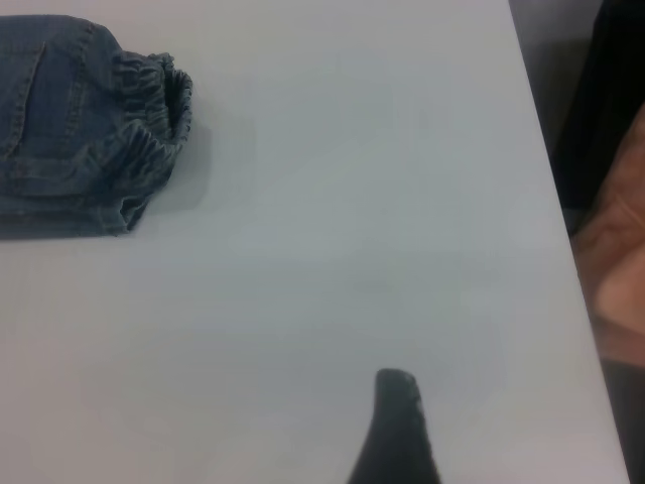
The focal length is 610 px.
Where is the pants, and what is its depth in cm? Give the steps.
Position in the image: (72, 131)
Edges: (96, 24), (96, 235)
Apparent size = 235 − 24 = 211 px
Real size ≈ 18.1 cm
Distance from the camera = focal length × real size ÷ apparent size = 610 × 18.1 ÷ 211 = 52.3 cm
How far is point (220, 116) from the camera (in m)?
0.569
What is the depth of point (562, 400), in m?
0.423
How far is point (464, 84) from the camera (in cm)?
59.0
